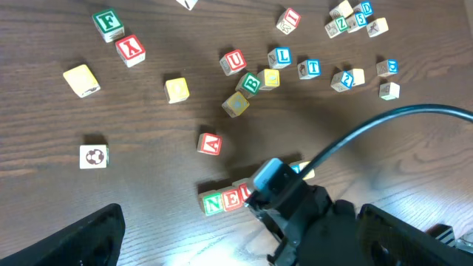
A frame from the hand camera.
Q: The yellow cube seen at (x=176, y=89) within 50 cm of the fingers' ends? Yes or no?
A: yes
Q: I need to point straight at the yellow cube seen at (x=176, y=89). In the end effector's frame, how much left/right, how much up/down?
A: 9.4 cm to the left and 2.8 cm down
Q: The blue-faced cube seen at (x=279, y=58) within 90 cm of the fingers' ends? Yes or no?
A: yes
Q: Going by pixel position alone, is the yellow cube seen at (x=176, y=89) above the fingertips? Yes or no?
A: yes
